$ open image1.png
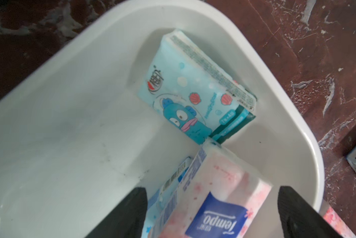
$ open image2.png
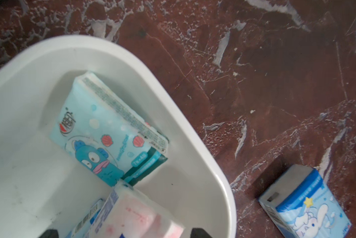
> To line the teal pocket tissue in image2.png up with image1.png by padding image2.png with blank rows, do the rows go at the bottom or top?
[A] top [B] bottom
[B]
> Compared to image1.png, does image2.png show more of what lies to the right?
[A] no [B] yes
[B]
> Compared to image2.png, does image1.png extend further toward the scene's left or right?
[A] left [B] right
[A]
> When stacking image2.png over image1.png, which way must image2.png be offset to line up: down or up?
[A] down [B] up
[B]
